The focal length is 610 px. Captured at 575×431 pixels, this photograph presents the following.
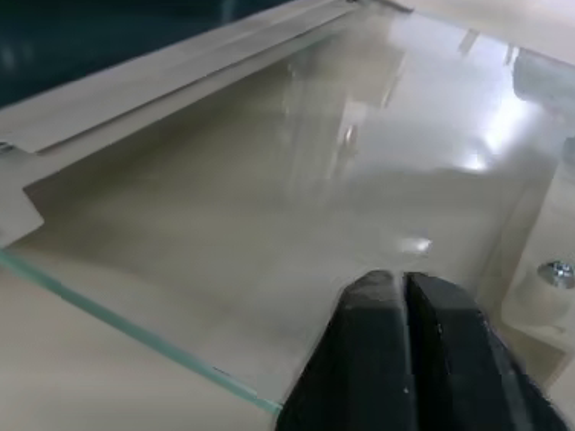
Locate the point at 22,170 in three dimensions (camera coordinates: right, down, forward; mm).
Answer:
(-60, -10, 144)

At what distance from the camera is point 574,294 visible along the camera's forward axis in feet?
0.499

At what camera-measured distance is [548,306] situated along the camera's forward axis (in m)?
0.147

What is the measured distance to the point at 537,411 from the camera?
61 mm

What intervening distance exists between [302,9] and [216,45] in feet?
0.262

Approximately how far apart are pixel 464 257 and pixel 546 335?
5.0cm

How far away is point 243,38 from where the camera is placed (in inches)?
9.14

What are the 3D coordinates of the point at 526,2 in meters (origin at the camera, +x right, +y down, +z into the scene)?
(0.199, -0.179, 0.494)

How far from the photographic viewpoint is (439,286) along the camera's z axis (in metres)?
0.083

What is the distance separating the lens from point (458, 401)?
6.0 centimetres

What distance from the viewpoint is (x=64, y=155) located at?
15.1cm

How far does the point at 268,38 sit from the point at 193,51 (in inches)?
1.77

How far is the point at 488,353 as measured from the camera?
0.067 metres

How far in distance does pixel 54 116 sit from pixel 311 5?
6.45 inches

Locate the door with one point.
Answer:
(370, 176)
